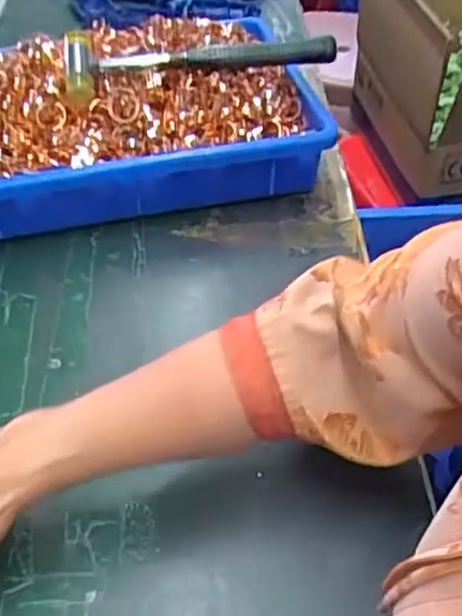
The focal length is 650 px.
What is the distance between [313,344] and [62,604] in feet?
0.69

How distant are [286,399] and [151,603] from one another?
0.14 metres

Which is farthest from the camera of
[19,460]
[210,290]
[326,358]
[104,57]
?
[104,57]

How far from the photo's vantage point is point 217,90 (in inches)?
25.02

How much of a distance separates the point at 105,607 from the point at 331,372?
0.19m

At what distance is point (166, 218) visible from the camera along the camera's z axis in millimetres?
618

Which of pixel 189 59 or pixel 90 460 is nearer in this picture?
pixel 90 460

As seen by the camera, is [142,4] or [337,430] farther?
[142,4]

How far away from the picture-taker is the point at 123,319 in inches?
20.92

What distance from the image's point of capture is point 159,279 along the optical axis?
1.848 feet

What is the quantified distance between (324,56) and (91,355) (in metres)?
0.35

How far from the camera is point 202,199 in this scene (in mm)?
620

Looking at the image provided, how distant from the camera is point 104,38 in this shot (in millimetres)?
662

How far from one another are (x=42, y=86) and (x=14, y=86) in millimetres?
26

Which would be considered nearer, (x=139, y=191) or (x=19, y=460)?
(x=19, y=460)

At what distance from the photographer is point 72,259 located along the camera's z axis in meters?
0.57

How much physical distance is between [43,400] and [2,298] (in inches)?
4.48

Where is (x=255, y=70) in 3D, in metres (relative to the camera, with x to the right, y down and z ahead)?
(0.021, -0.207, 0.645)

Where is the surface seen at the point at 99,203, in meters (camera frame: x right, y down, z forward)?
(-0.114, -0.087, 0.585)

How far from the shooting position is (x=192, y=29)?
66.9 cm

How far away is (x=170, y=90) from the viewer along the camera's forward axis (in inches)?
25.36

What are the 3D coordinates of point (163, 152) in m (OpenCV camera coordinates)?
(-0.057, -0.125, 0.579)

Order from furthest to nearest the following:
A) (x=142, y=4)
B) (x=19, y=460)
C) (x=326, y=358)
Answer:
(x=142, y=4) → (x=326, y=358) → (x=19, y=460)
